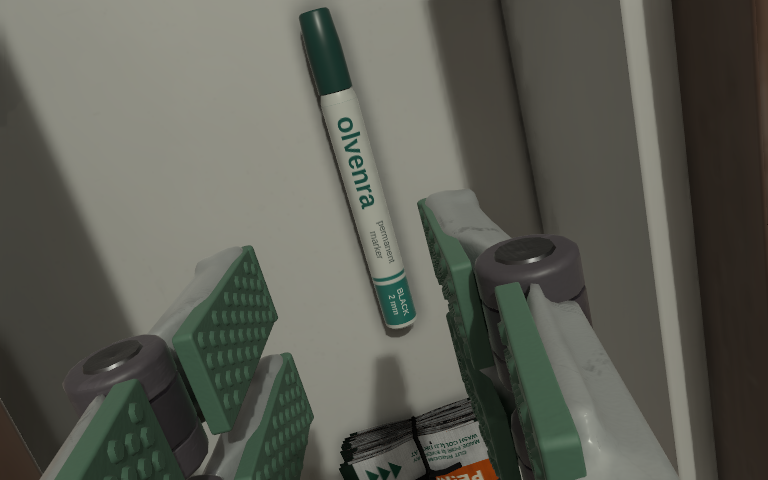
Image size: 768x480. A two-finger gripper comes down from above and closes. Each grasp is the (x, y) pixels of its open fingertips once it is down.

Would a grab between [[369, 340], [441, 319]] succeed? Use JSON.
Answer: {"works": false, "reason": "slips"}

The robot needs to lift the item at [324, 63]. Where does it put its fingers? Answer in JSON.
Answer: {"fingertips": [[322, 188], [401, 167]]}

